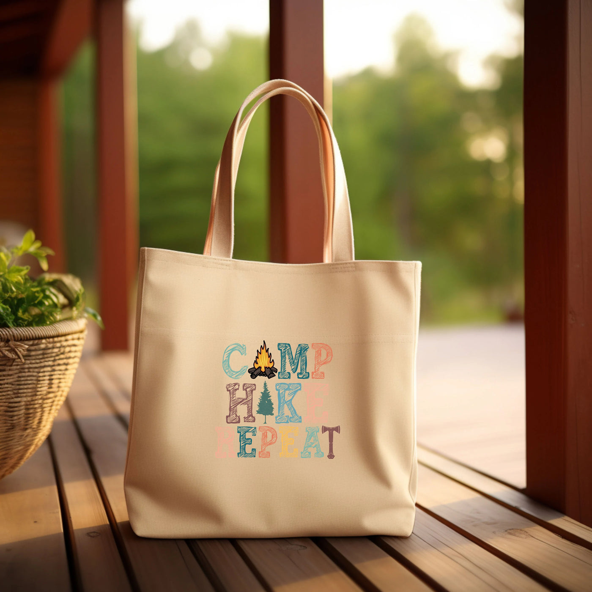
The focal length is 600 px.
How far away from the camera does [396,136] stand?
1317 cm

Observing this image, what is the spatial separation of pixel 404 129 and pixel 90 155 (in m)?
6.65

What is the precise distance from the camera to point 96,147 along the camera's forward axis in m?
3.09

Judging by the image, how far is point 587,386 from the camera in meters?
1.10

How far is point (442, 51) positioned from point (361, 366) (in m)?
13.2

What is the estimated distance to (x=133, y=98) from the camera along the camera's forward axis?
11.1ft

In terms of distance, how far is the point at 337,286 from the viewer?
3.26 ft

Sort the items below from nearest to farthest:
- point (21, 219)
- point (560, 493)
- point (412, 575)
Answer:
point (412, 575), point (560, 493), point (21, 219)

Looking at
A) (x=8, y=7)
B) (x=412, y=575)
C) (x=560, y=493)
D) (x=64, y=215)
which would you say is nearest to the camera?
(x=412, y=575)

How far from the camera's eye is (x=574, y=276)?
1.08 meters

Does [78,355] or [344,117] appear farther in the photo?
[344,117]

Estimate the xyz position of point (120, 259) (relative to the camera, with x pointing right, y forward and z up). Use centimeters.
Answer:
(-92, 315, 19)

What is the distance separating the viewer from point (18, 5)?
3.85m

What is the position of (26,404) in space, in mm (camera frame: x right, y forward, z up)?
(-483, 1079, -193)

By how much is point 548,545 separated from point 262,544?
47 cm

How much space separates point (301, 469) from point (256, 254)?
12387 millimetres

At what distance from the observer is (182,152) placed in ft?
39.1

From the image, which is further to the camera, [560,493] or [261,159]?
[261,159]

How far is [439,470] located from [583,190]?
2.24 ft

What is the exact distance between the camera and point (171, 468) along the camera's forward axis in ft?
3.13

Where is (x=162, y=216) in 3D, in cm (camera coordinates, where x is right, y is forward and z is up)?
(-265, 1193, 157)

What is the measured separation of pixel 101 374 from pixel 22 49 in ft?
12.4

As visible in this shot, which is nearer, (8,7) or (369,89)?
(8,7)
